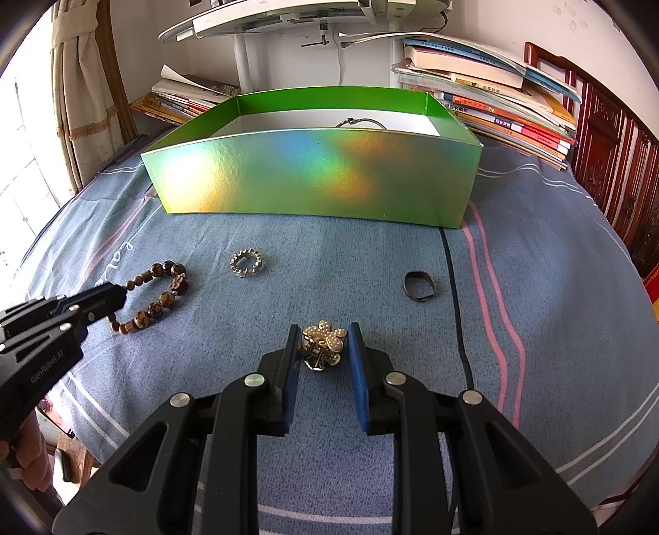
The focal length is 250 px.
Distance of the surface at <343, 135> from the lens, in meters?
Around 0.142 meters.

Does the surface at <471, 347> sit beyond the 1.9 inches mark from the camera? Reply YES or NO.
YES.

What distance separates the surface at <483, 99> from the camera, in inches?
It's roughly 10.0 inches from the lens.

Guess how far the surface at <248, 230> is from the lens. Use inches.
Its depth is about 7.7 inches.

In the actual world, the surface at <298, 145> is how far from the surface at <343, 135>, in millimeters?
Estimated: 30 millimeters.

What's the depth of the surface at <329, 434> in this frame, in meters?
About 0.098 meters.

